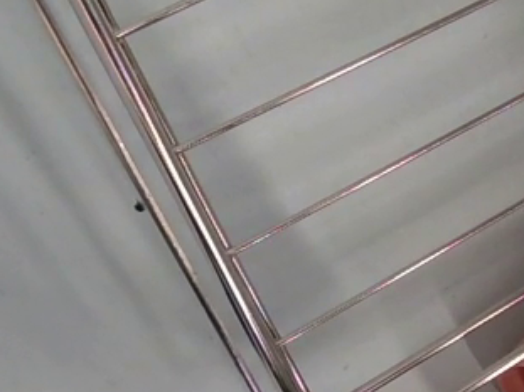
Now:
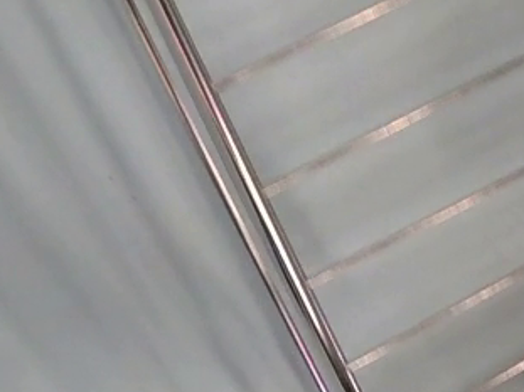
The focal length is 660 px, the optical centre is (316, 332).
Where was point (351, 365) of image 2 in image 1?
[240, 257]
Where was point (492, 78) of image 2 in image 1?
out of view
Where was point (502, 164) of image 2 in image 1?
[405, 23]
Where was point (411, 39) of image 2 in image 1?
out of view
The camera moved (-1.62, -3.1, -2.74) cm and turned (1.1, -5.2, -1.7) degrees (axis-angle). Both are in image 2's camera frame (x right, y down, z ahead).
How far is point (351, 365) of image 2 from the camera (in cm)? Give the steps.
Same point in image 1: (240, 257)
Lens distortion: small
Corrected for the turn = (240, 257) rotated by (-1.1, 5.2, 1.7) degrees = (302, 269)
Disparity in y = 269 - 365 = -96 px
Pixels from centre = 269 - 332 = -63 px
Depth = (focal length * move down - pixels from centre * move ahead) / disparity = (660 * (-3.1) - (-63) * (-2.74)) / (-96) = (-2046 - 172.62) / (-96) = -2218.62 / (-96) = 23.1 cm
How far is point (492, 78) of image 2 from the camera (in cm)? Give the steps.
Same point in image 1: out of view, so can't triangulate
Depth ~ 21.2 cm
